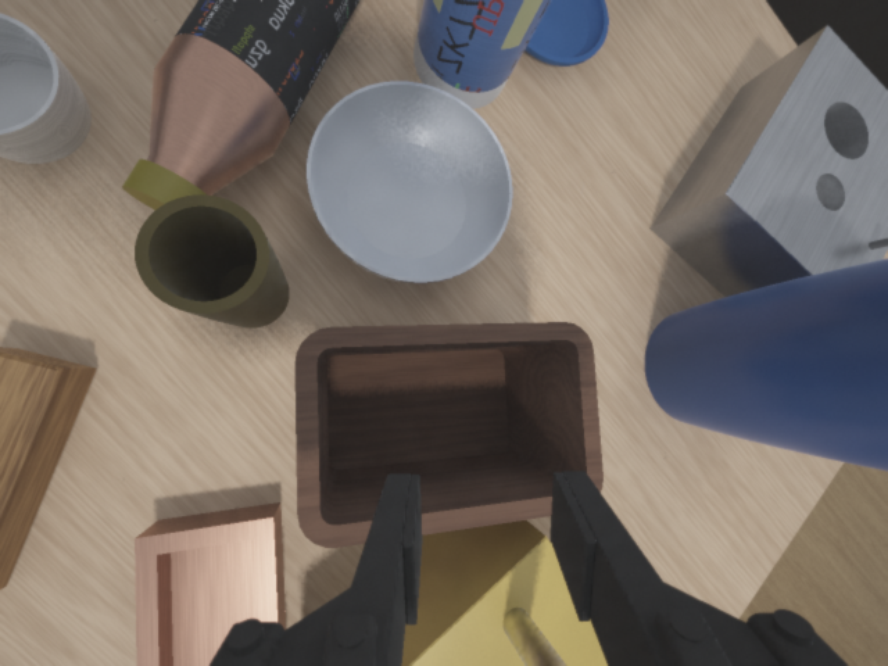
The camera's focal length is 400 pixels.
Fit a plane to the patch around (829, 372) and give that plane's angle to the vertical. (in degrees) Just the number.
1

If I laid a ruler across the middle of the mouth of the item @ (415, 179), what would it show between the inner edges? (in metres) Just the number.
0.10

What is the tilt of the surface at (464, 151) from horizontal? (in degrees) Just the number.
41

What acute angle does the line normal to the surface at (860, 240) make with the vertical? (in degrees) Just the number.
0

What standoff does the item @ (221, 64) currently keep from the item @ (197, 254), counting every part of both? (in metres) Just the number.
0.01

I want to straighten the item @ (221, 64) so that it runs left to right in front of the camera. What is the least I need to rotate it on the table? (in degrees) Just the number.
66

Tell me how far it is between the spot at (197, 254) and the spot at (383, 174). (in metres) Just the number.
0.10

